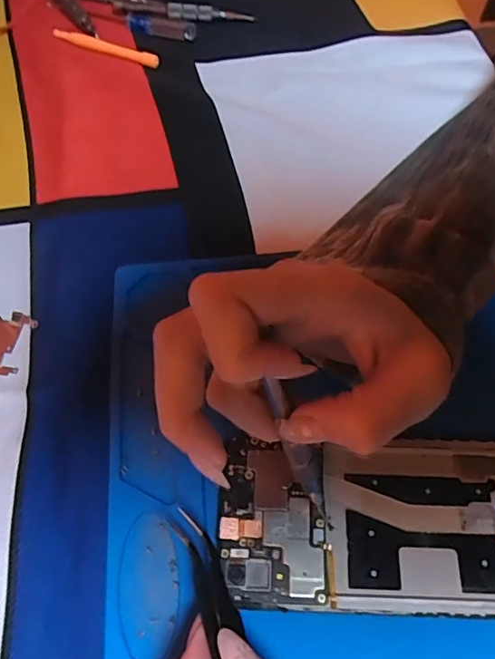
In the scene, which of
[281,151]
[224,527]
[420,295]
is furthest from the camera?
[281,151]

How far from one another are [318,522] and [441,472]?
60mm

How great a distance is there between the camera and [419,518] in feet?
0.724

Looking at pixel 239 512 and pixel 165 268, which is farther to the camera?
pixel 165 268

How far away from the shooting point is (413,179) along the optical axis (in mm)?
287

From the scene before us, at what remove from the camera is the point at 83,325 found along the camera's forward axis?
0.879 feet

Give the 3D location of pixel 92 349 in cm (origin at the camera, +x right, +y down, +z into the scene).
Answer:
(-7.9, 1.0, 26.2)

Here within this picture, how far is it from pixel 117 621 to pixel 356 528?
0.104m

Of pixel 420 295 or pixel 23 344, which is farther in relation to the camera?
pixel 23 344

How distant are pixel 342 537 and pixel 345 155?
0.752 ft

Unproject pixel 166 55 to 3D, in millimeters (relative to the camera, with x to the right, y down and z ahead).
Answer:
(-57, -194, 367)

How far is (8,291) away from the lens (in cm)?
27.9

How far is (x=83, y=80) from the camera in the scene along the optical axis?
35.5 cm

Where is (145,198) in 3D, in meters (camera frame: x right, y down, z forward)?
(-0.061, -0.079, 0.309)

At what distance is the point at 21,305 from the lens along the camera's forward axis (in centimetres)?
27.6

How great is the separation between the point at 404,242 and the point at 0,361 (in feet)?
0.668

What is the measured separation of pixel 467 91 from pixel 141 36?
23.2cm

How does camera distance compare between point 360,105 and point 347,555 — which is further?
point 360,105

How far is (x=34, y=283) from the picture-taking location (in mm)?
282

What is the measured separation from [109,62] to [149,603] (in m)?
0.338

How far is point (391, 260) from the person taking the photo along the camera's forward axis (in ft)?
0.709

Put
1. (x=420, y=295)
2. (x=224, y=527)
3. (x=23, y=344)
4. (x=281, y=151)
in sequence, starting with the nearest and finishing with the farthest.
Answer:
(x=420, y=295) < (x=224, y=527) < (x=23, y=344) < (x=281, y=151)

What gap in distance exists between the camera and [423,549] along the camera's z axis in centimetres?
21.5
